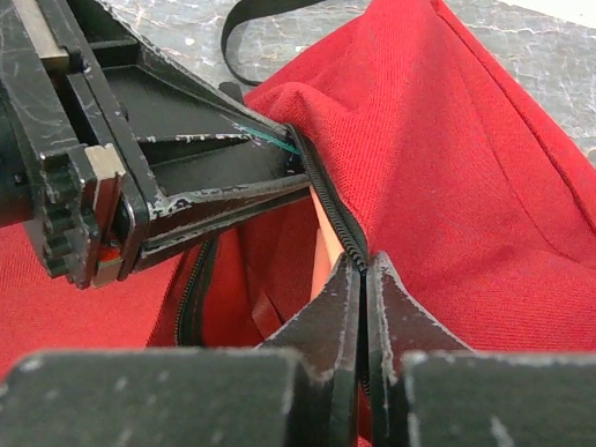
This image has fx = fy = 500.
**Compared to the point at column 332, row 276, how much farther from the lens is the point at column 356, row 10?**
The extra depth of the point at column 356, row 10 over the point at column 332, row 276 is 346 mm.

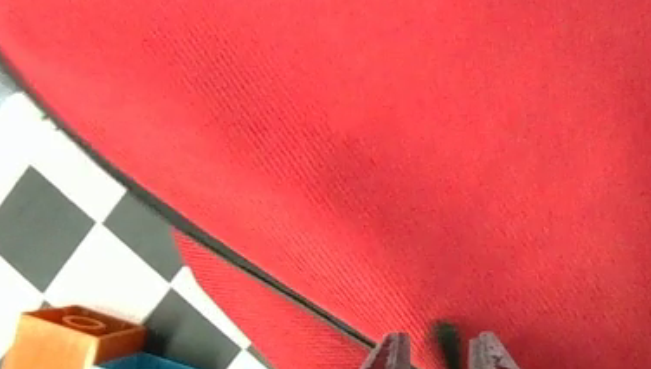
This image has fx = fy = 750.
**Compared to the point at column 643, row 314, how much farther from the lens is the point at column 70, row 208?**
The extra depth of the point at column 70, row 208 over the point at column 643, row 314 is 152 mm.

